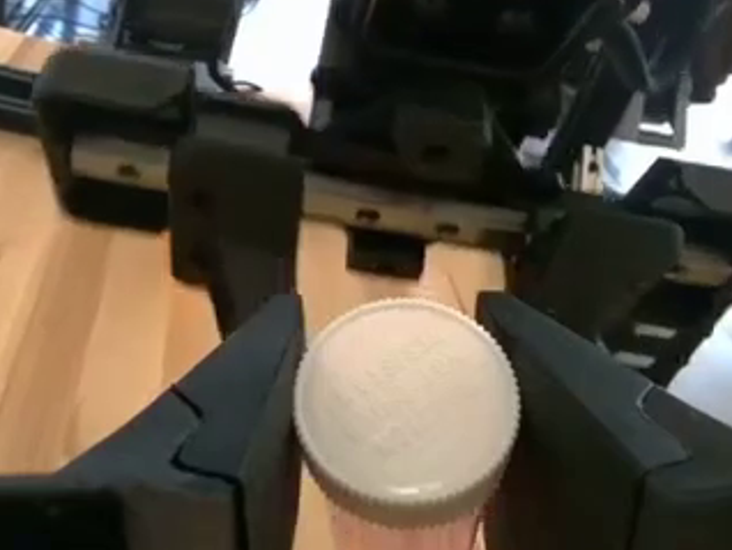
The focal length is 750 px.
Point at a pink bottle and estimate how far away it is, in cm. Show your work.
Pixel: (403, 424)
Endpoints: (305, 452), (509, 452)
Size in pixels = 509 − 305 = 204 px
Physical size ≈ 2.1 cm
Depth = focal length × physical size ÷ size in pixels = 750 × 2.1 ÷ 204 = 7.7 cm
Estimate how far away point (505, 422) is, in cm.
8.0
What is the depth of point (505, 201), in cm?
19.0
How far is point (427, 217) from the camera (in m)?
0.188
